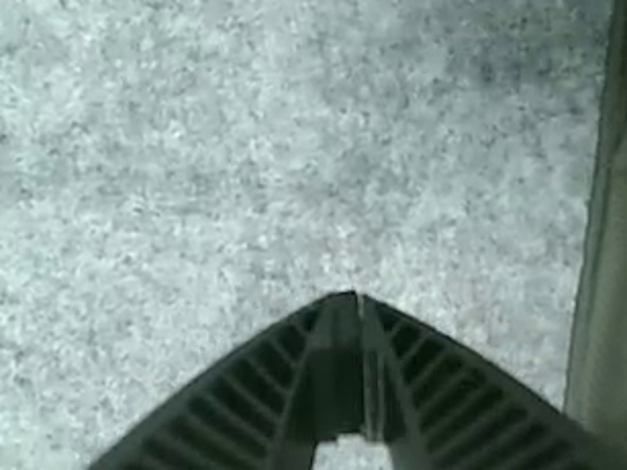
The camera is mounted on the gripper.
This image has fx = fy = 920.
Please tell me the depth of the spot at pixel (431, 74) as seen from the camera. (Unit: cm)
17.0 centimetres
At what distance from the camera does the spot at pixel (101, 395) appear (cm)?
19.7 centimetres
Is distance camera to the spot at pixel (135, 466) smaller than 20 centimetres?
yes
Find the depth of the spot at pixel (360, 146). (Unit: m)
0.174 metres
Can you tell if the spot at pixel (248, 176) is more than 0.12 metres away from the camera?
yes
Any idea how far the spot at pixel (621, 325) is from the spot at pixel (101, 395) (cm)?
10.6 centimetres
